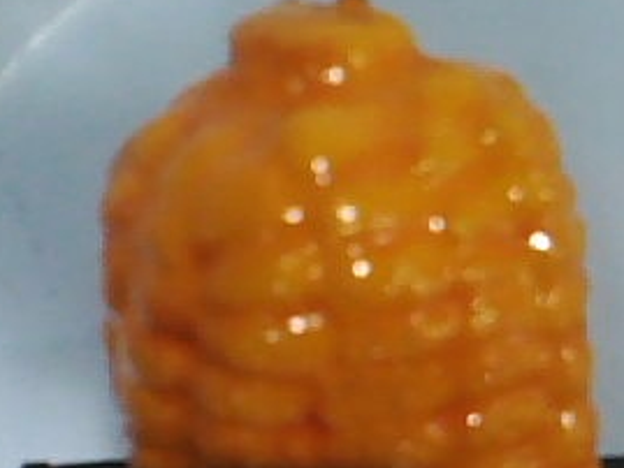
Which is the more distant of the surface at [235, 367] and the surface at [119, 420]? Return JSON. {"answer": "surface at [119, 420]"}
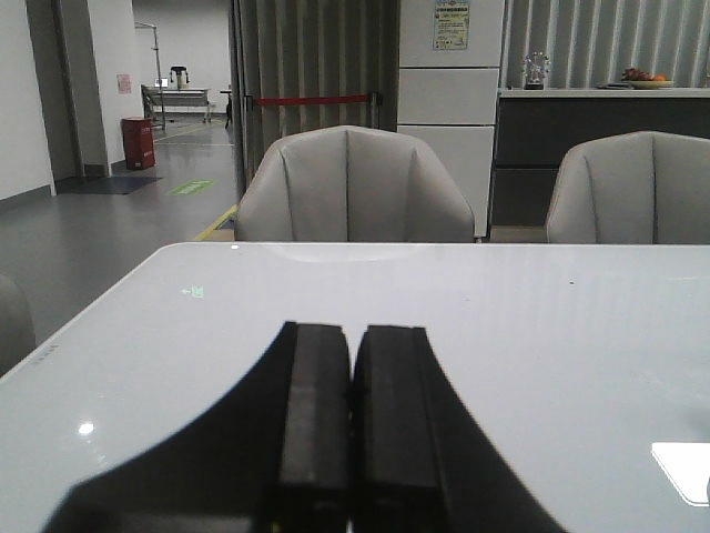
Which is the more distant of the surface at [281, 499] and the surface at [477, 384]? Return JSON. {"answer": "surface at [477, 384]"}
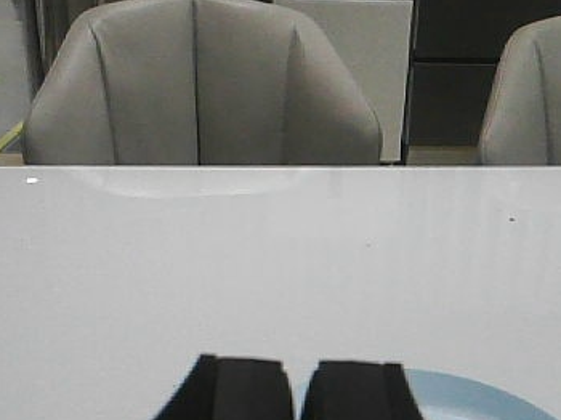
Which is the more distant of the surface at [367, 151] and the surface at [74, 393]? Return JSON. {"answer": "surface at [367, 151]"}
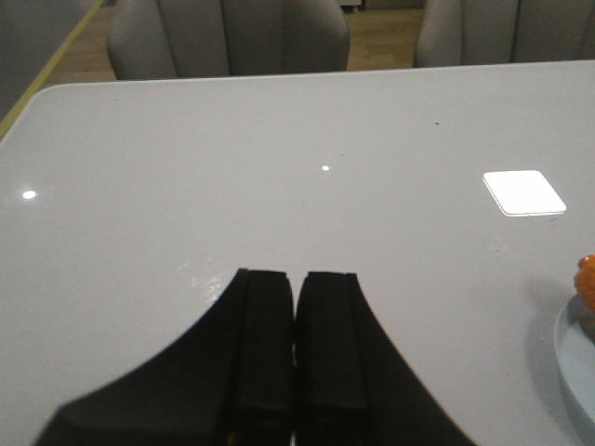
Which is the more distant of the surface at [345, 356] and the surface at [311, 28]? Return JSON. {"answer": "surface at [311, 28]"}
